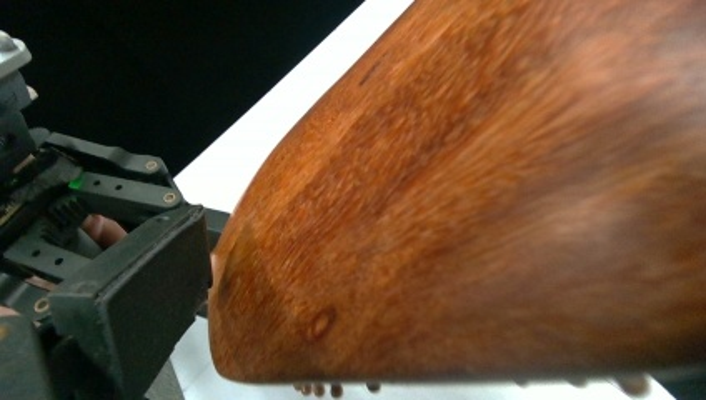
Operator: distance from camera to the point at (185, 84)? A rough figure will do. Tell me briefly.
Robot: 110 cm from the camera.
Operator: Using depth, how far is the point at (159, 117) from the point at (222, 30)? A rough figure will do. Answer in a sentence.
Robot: I get 33 cm.
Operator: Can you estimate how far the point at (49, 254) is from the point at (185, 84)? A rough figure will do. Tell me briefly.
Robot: Looks like 110 cm.
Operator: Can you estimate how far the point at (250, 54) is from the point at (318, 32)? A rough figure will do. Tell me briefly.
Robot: Around 25 cm.
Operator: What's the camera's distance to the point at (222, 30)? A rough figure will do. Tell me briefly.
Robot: Approximately 108 cm.
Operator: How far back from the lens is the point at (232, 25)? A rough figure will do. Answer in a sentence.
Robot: It's roughly 109 cm from the lens.
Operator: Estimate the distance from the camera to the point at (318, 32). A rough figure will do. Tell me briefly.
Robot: 125 cm from the camera.
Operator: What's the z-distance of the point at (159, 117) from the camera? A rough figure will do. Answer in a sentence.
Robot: It's 110 cm away.
